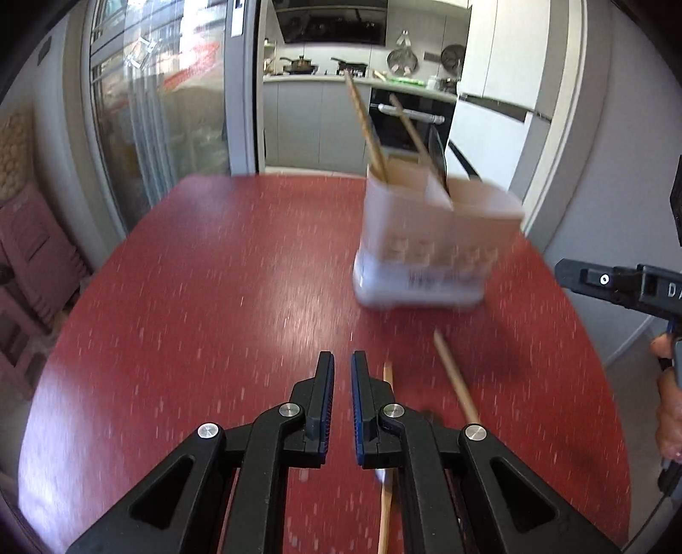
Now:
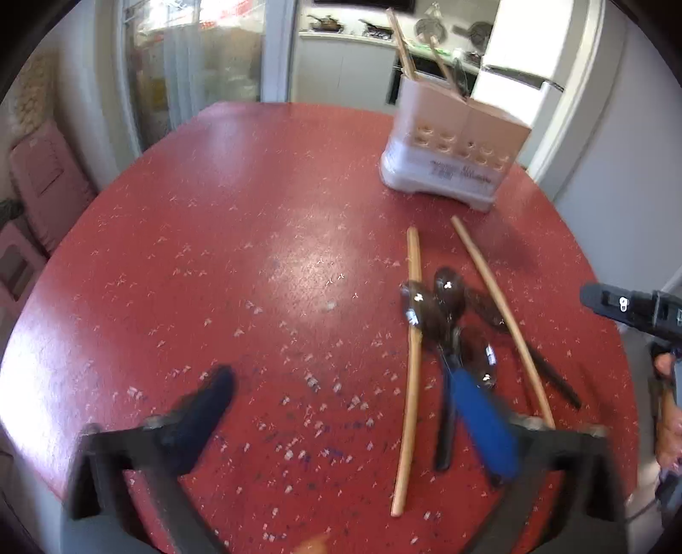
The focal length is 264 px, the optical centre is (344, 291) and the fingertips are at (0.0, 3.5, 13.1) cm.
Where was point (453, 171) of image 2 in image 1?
[434, 280]
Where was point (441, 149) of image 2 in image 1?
[418, 262]
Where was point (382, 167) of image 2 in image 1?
[355, 280]
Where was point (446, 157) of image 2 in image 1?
[425, 269]
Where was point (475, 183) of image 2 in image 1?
[460, 285]
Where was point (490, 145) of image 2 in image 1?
[476, 246]
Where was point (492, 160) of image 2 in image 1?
[478, 261]
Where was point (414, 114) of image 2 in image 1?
[384, 228]
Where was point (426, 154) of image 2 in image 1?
[401, 269]
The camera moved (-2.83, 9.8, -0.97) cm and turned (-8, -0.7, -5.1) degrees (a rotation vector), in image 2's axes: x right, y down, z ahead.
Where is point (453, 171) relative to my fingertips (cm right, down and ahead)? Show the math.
Same point in image 1: (434, 280)
Lens distortion: too large to triangulate
Depth by eye ≈ 25.7 cm
Right of the camera ≈ 12.4 cm
Down from the camera ≈ -13.6 cm
Offset = (right, down, depth) - fingertips = (12.4, -13.6, 25.7) - (0.0, 3.5, 13.1) = (12.4, -17.1, 12.6) cm
Between the fingers? no
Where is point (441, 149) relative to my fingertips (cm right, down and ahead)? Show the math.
Same point in image 1: (418, 262)
Lens distortion: too large to triangulate
Depth by eye ≈ 23.9 cm
Right of the camera ≈ 10.4 cm
Down from the camera ≈ -15.2 cm
Offset = (right, down, depth) - fingertips = (10.4, -15.2, 23.9) - (0.0, 3.5, 13.1) = (10.4, -18.7, 10.8) cm
Between the fingers? no
